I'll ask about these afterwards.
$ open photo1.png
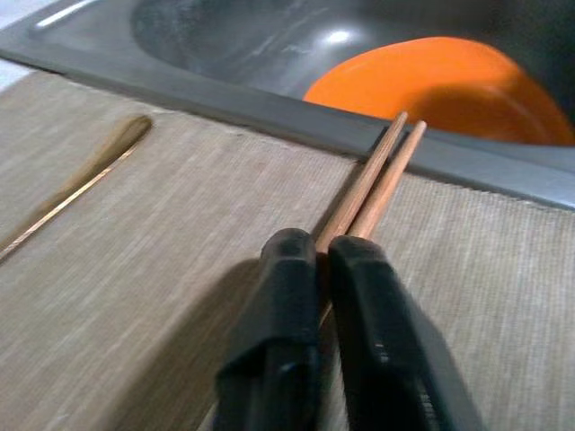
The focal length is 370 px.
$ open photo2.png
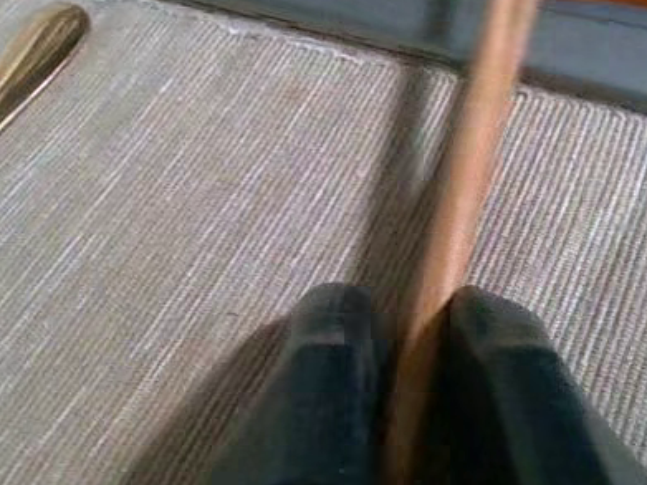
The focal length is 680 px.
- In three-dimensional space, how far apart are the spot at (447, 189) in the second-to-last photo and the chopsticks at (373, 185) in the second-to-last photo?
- Estimated: 2.7 cm.
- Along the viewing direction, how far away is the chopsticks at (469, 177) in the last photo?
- Its depth is about 11.8 cm.
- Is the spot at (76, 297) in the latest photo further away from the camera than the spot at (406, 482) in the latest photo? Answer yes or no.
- yes
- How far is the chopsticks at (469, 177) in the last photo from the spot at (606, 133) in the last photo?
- Best guess: 3.2 cm.
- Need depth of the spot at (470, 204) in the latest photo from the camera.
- I'd say 11.6 cm.
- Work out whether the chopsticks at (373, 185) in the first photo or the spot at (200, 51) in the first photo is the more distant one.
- Farther: the spot at (200, 51) in the first photo
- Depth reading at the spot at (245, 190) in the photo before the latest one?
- Approximately 14.0 cm.
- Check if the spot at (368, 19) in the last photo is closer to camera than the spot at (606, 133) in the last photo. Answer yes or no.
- no
